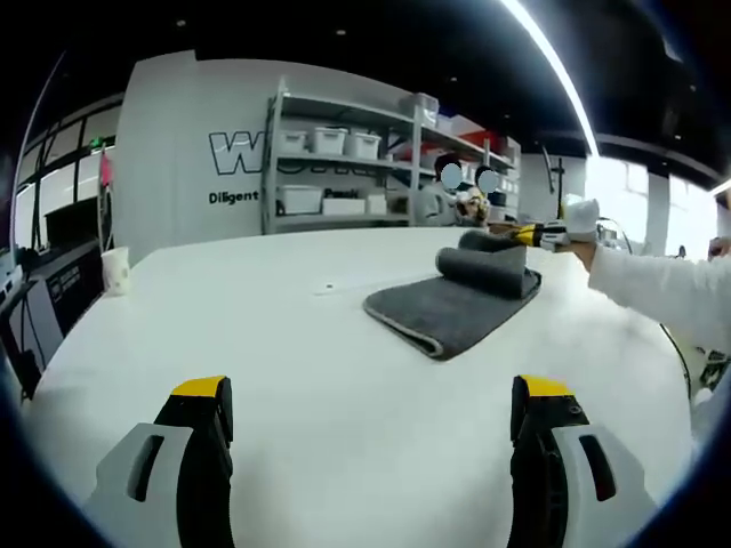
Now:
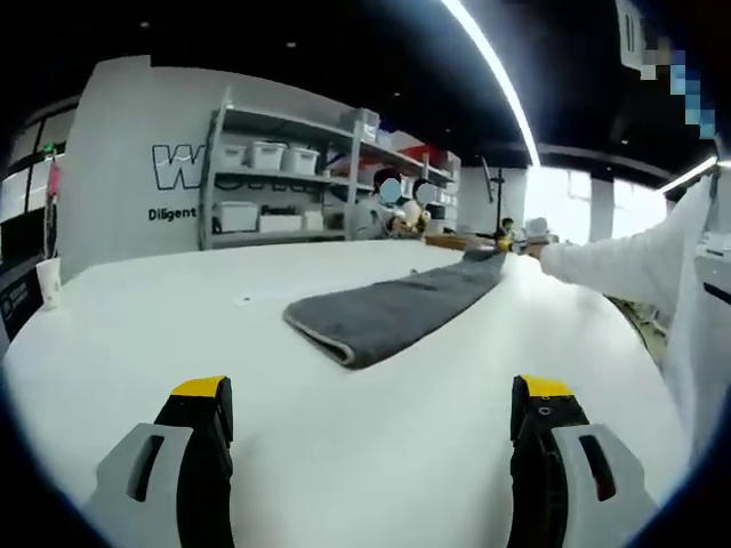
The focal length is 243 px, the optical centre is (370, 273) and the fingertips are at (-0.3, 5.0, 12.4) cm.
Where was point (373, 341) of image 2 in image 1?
[454, 335]
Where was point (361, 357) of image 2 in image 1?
[447, 350]
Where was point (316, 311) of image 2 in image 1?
[397, 303]
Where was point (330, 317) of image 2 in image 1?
[411, 310]
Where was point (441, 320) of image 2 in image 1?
[505, 315]
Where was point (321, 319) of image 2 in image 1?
[403, 311]
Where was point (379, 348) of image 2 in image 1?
[460, 342]
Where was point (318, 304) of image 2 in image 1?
[398, 296]
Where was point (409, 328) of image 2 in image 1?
[479, 323]
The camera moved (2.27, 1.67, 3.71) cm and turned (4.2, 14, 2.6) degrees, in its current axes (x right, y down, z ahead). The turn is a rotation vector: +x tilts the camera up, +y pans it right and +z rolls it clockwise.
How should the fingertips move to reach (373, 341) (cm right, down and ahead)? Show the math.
In image 1: (454, 335)
Lens distortion: too large to triangulate
Depth ≈ 22.9 cm
Right of the camera ≈ 0.3 cm
Down from the camera ≈ 6.6 cm
Offset = (right, down, depth) - fingertips = (0.3, 6.6, 22.9) - (-0.3, 5.0, 12.4) = (0.6, 1.6, 10.5) cm
Between the fingers? no
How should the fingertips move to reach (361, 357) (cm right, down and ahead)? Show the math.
In image 1: (447, 350)
Lens distortion: too large to triangulate
Depth ≈ 20.7 cm
Right of the camera ≈ -0.8 cm
Down from the camera ≈ 7.5 cm
Offset = (right, down, depth) - fingertips = (-0.8, 7.5, 20.7) - (-0.3, 5.0, 12.4) = (-0.5, 2.5, 8.3) cm
Between the fingers? no
